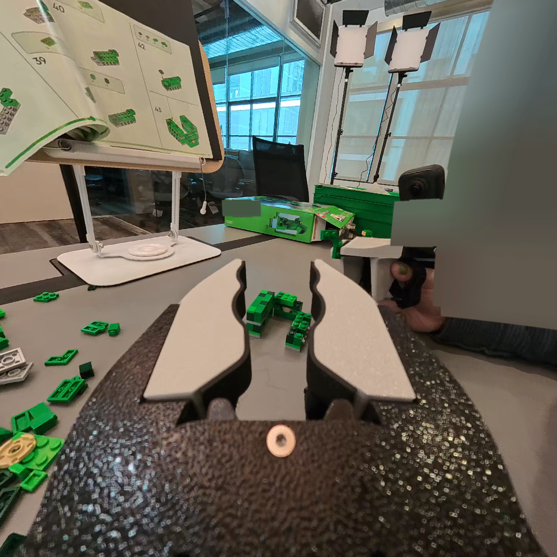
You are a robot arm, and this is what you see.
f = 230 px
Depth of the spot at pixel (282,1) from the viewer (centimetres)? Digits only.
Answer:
286.5
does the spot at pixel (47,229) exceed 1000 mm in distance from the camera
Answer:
yes
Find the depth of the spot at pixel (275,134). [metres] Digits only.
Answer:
4.935
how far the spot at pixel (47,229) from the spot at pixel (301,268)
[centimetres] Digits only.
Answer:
338.1
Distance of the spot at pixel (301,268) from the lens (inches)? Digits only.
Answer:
17.5
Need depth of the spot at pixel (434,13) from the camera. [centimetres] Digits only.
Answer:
304.4
